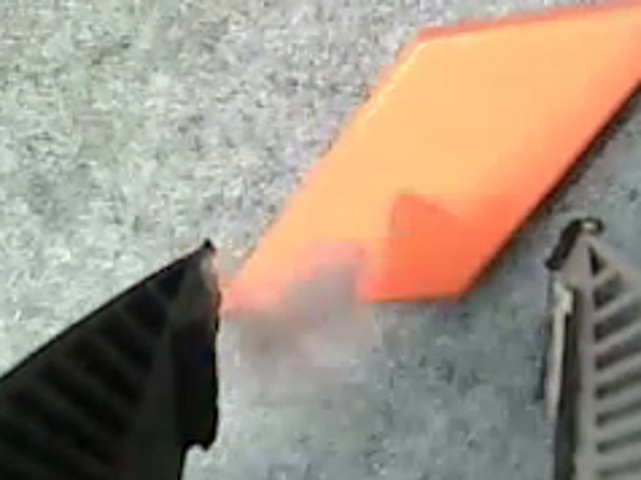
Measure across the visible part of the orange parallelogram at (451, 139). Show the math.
True span: about 2.5 cm
Edge pixels: (383, 80), (532, 209)
Span in pixels = sqrt((532 - 383)^2 + (209 - 80)^2) = 197 px
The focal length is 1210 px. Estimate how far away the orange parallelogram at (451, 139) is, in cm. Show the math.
Distance = focal length * true span / span in pixels = 1210 * 2.5 / 197 = 15.4 cm
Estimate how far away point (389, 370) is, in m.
0.173
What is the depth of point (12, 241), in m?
0.180
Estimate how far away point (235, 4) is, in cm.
16.5
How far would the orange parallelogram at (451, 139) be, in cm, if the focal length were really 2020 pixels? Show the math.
Distance = focal length * true span / span in pixels = 2020 * 2.5 / 197 = 25.6 cm
